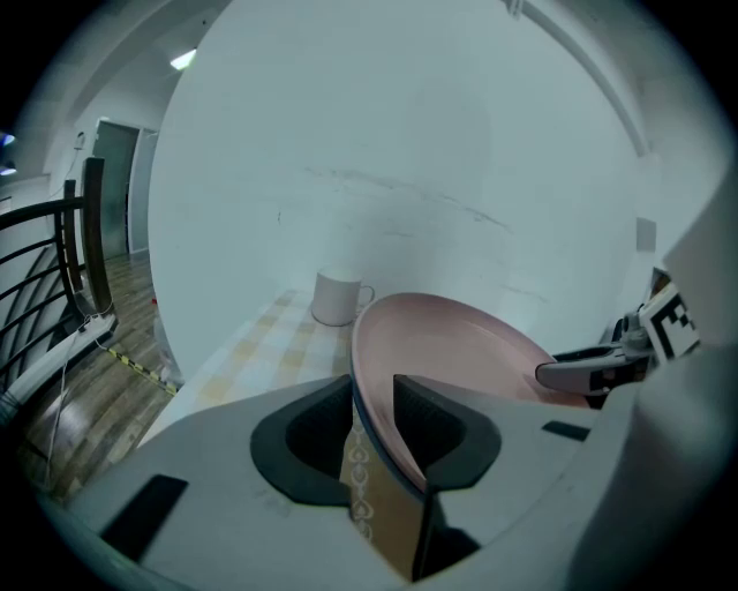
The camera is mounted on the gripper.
* **the surface at (443,201) z distance from camera:** 34.6 cm.
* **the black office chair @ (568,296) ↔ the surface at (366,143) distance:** Black office chair not visible.
* **3D dist the surface at (375,197) to the surface at (264,291):** 34.7 cm.
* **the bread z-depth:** Not in view.
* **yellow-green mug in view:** N.
* **range to the mug:** 29.1 cm.
* **d(the plate @ (462,346), the surface at (459,256)):** 27.8 cm.
